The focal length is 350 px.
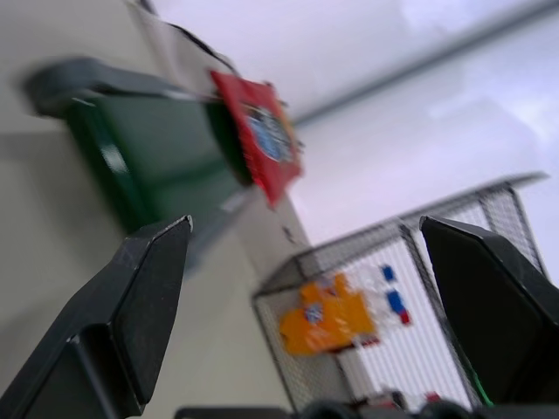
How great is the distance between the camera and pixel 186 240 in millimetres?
102

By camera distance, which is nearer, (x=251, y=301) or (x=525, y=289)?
(x=525, y=289)

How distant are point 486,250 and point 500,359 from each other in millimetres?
22

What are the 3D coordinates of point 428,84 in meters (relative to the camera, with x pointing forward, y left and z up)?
(0.830, -0.362, 0.308)

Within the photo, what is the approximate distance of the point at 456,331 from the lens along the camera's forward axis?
0.09 m

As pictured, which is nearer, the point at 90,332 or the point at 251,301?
the point at 90,332

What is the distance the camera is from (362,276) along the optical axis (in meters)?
0.45

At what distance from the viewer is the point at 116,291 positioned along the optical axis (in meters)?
0.06

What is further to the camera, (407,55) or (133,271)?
(407,55)

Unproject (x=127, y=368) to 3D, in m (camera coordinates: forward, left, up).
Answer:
(0.063, 0.028, -0.030)

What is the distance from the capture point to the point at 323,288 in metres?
0.45

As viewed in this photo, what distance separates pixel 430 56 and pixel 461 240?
0.87 meters

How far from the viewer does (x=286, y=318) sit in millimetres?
438

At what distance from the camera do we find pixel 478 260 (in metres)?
0.08

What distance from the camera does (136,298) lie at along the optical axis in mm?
66

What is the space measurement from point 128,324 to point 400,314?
39.2 cm

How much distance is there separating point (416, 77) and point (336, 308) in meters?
0.66
